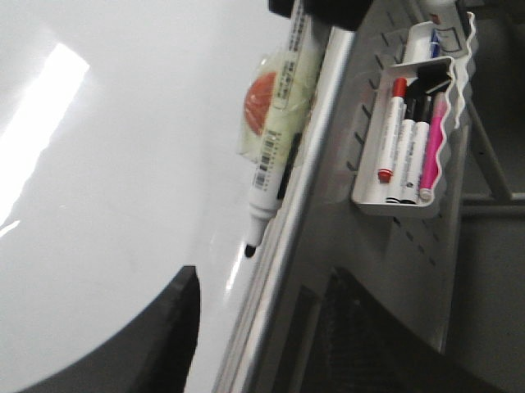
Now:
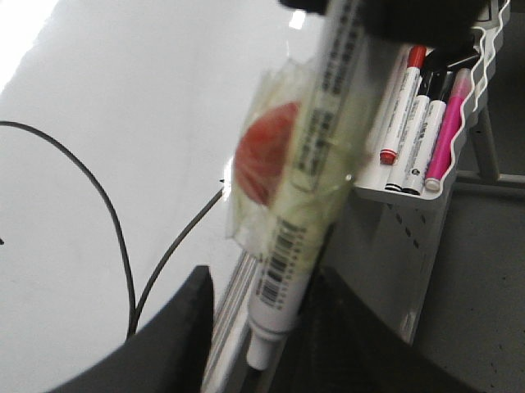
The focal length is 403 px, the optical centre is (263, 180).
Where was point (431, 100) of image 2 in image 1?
[415, 122]
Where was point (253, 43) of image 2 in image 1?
hidden
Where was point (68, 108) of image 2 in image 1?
[116, 151]
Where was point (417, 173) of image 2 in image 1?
[411, 185]
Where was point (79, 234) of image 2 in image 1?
[131, 244]
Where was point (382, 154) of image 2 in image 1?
[380, 173]
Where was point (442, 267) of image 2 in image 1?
[471, 292]
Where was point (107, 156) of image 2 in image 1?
[148, 184]
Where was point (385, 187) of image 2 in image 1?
[386, 200]
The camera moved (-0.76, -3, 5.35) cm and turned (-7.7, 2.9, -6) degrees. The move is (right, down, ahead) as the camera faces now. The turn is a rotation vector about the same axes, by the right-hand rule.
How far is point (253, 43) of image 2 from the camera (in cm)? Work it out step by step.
Same point in image 1: hidden, so can't triangulate
Estimated depth ≈ 25.0 cm
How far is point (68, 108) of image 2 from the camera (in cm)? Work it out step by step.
Same point in image 1: (116, 151)
Lens distortion: small
With the camera's turn undone = (116, 151) rotated by (7.7, -2.9, 6) degrees = (96, 78)
Parallax in y = 78 - 108 = -30 px
Pixels from centre = 78 - 180 = -102 px
Depth = (focal length * move down - pixels from centre * move ahead) / parallax = (403 * (-3) - (-102) * 5.35) / (-30) = (-1209 - (-545.7)) / (-30) = -663.3 / (-30) = 22.1 cm
